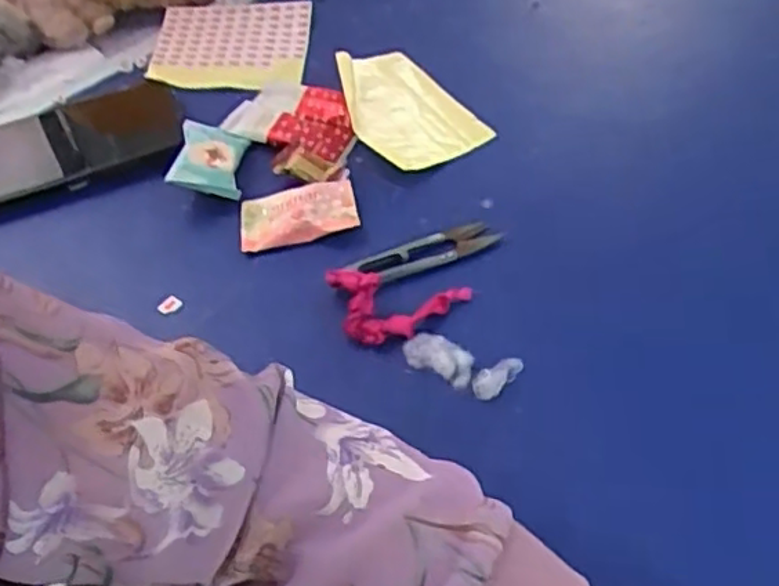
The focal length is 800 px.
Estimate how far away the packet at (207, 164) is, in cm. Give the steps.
Endpoints: (165, 174), (241, 196)
Physical size: about 5.3 cm
Apparent size = sqrt((241 - 165)^2 + (196 - 174)^2) = 79 px
Distance = focal length * physical size / apparent size = 800 * 5.3 / 79 = 53.7 cm
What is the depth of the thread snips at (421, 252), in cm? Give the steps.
Endpoints: (342, 270), (485, 225)
Physical size: about 9.4 cm
Apparent size = sqrt((485 - 342)^2 + (270 - 225)^2) = 150 px
Distance = focal length * physical size / apparent size = 800 * 9.4 / 150 = 50.1 cm
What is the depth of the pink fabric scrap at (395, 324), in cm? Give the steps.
Endpoints: (325, 279), (471, 298)
Physical size: about 8.4 cm
Apparent size = sqrt((471 - 325)^2 + (298 - 279)^2) = 147 px
Distance = focal length * physical size / apparent size = 800 * 8.4 / 147 = 45.7 cm
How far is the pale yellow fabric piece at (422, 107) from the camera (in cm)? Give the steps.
Endpoints: (337, 51), (460, 157)
Physical size: about 11.7 cm
Apparent size = sqrt((460 - 337)^2 + (157 - 51)^2) = 162 px
Distance = focal length * physical size / apparent size = 800 * 11.7 / 162 = 57.8 cm
